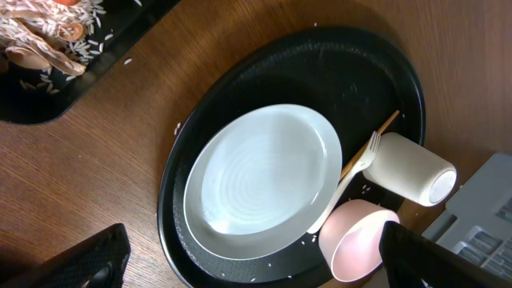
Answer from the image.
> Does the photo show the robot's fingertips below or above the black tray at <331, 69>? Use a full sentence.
The robot's fingertips appear below the black tray at <331, 69> in the photo.
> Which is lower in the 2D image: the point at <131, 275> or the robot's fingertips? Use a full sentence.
The point at <131, 275> is lower in the 2D image.
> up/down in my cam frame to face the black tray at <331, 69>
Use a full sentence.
In the gripper's camera frame, the direction toward the black tray at <331, 69> is up.
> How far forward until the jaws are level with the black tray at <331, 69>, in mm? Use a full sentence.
The fingertips would draw even with the black tray at <331, 69> after a forward move of 211 mm.
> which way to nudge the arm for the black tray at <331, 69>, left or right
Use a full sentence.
From the hand's current position, the black tray at <331, 69> is to the right.
